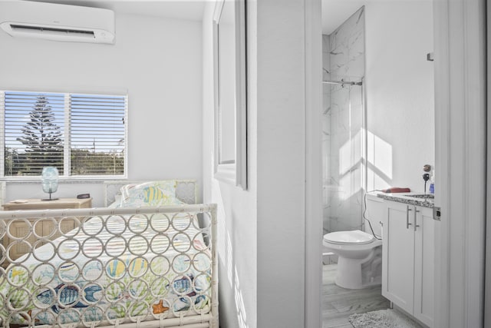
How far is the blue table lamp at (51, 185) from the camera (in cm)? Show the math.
Edges: (50, 166), (50, 200)
Actual size ~ 35.9 cm
Apparent size = 200 - 166 = 34 px
Focal length ~ 280 px
Depth = focal length * actual size / apparent size = 280 * 35.9 / 34 = 295.6 cm
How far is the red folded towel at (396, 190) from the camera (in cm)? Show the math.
Edges: (382, 190), (410, 189)
Actual size ~ 22.2 cm
Apparent size = sqrt((410 - 382)**2 + (190 - 189)**2) = 28 px
Depth = focal length * actual size / apparent size = 280 * 22.2 / 28 = 222.0 cm
